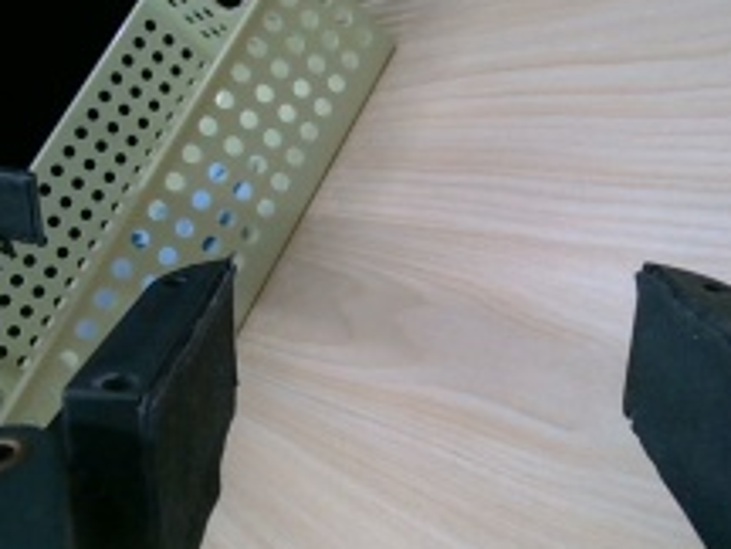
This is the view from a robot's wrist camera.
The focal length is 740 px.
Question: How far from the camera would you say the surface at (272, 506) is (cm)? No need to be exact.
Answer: 29 centimeters from the camera.

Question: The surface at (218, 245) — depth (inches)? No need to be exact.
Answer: Approximately 14 inches.

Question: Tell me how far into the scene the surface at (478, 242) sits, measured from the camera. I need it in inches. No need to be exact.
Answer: Looks like 11 inches.

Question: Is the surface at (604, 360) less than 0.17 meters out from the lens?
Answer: No

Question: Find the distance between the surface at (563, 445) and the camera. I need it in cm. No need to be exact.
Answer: Looks like 21 centimeters.

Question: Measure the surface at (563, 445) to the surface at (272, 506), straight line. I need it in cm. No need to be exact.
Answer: 13 centimeters

